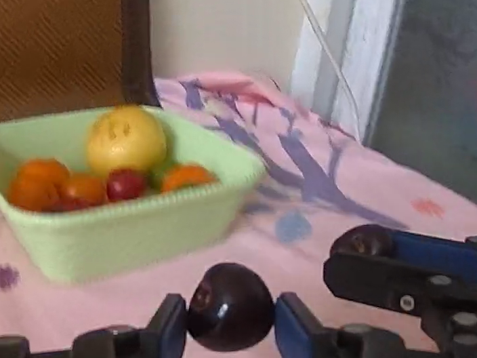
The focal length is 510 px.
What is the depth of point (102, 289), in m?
0.277
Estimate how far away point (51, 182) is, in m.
0.326
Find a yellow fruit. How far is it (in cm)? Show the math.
Location: (125, 136)
Opposite edges: (86, 144), (165, 135)
Span in the image = sqrt((165 - 86)^2 + (144 - 135)^2) = 80 px
Actual span ≈ 6.1 cm
Depth = focal length * actual span / span in the image = 510 * 6.1 / 80 = 38.9 cm
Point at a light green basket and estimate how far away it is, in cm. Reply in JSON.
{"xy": [73, 247], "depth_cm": 26.0}
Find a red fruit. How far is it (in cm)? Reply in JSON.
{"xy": [125, 182], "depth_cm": 35.1}
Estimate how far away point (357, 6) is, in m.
0.611
